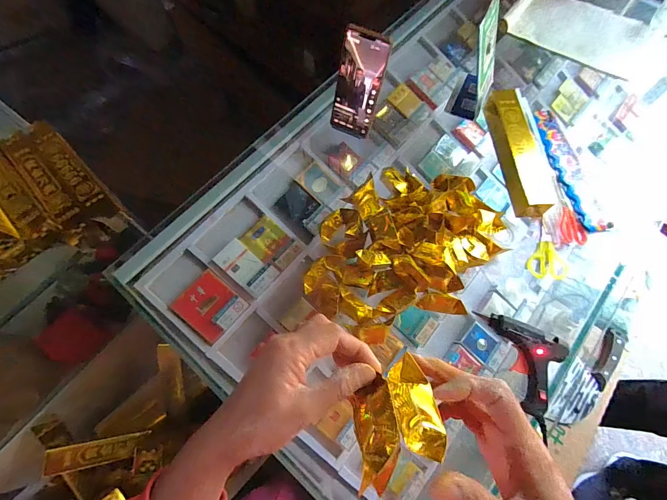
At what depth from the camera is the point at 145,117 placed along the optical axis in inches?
63.85

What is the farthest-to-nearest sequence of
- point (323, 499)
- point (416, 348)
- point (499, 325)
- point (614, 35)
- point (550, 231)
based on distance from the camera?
point (614, 35) → point (416, 348) → point (550, 231) → point (499, 325) → point (323, 499)

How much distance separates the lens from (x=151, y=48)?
1.506 metres

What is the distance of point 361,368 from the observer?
0.831ft

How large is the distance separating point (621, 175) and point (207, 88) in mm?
1637

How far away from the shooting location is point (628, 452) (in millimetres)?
1093

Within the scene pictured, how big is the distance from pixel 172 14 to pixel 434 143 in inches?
54.15

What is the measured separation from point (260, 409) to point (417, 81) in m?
0.671

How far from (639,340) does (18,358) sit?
70.52 inches

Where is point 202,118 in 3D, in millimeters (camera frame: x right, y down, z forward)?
(-648, -646, 1652)

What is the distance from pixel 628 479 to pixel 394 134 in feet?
3.884

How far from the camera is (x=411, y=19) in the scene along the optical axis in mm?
714

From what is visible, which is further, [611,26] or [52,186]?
[611,26]

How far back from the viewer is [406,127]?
657 mm

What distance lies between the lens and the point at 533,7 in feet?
2.229

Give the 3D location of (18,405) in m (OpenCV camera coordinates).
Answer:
(-0.583, 0.289, 0.620)

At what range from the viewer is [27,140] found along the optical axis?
0.549 metres

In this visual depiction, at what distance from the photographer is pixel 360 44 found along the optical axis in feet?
1.606

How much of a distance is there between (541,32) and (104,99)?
191.2 centimetres

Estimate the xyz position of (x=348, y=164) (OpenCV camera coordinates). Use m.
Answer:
(0.028, -0.159, 0.621)

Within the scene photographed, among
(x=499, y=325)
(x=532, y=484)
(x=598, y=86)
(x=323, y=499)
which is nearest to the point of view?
(x=532, y=484)

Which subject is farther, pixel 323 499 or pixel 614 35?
pixel 614 35

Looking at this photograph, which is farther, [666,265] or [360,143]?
[666,265]
